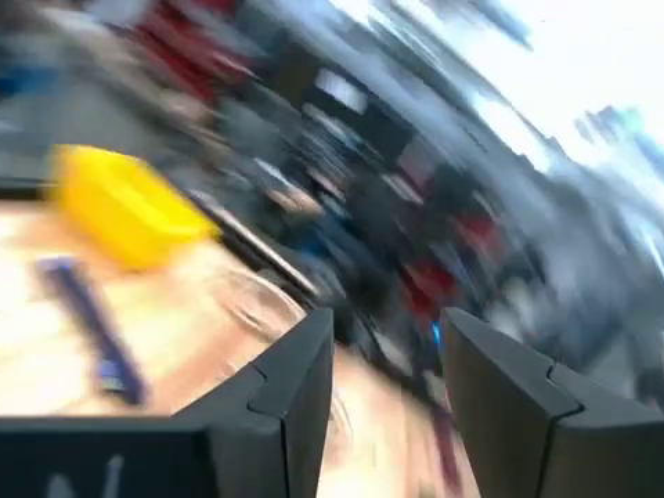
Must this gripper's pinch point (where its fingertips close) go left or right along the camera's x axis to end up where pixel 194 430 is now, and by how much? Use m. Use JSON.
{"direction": "left", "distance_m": 0.025}

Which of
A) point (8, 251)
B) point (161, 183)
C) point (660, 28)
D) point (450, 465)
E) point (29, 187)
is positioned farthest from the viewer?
point (660, 28)

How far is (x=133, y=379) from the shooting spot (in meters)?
0.369

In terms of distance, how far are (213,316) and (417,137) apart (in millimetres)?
2159

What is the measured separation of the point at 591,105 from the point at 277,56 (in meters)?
1.708

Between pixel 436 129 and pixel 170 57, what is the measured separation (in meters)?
1.499

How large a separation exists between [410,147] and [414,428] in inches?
79.68

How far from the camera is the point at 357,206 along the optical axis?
2.527m

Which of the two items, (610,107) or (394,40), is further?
(394,40)

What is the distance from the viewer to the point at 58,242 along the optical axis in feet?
1.500

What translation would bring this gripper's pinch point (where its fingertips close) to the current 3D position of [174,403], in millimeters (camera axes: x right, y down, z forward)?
(-146, 110, 271)

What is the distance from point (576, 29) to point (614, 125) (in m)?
0.564

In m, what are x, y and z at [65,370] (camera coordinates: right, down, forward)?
(-0.194, 0.088, 0.332)

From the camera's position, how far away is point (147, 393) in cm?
36.8

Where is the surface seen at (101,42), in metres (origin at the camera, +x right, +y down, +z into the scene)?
(-1.137, -1.023, 2.250)

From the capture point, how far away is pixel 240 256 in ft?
2.579

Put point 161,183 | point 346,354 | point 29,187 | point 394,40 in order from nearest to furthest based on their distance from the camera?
point 29,187 < point 161,183 < point 346,354 < point 394,40

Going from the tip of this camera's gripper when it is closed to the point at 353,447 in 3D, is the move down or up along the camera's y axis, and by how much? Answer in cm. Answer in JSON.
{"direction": "down", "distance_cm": 21.1}

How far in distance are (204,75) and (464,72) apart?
1438 mm

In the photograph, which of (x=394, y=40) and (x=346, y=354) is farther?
(x=394, y=40)

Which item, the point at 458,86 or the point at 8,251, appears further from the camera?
the point at 458,86

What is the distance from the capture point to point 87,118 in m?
2.997

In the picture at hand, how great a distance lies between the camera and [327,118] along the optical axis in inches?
102.01

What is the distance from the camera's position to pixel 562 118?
89.56 inches

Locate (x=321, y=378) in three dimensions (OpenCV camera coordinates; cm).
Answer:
(-0.2, 2.4, 8.2)

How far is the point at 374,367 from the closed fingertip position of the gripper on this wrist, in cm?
68.0

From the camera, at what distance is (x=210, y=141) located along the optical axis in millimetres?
2137
